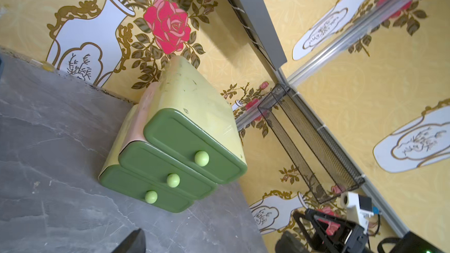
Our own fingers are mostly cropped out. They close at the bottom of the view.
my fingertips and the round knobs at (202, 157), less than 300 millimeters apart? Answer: yes
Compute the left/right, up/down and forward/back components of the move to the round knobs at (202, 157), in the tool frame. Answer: 10 millimeters to the left, 55 millimeters down, 172 millimeters forward
